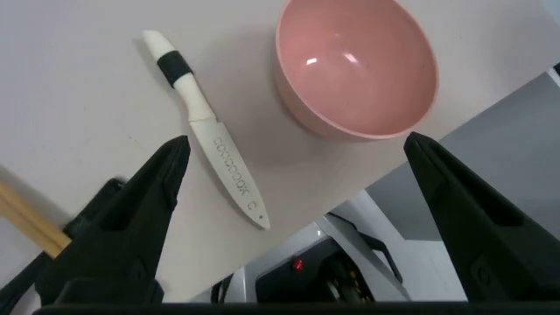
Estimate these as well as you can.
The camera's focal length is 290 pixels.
Please work out how wide the knife is. -> about 0.027 metres
Please report the distance between the lens and the knife. -> about 0.265 metres
What's the overall length of the knife? -> about 0.207 metres
Need depth of the bowl from the camera. -> about 0.307 metres
